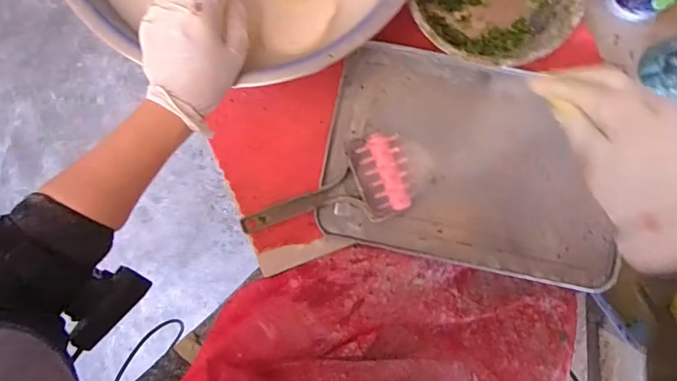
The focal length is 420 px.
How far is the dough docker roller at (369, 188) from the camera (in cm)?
48.1
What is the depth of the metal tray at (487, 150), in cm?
48.9
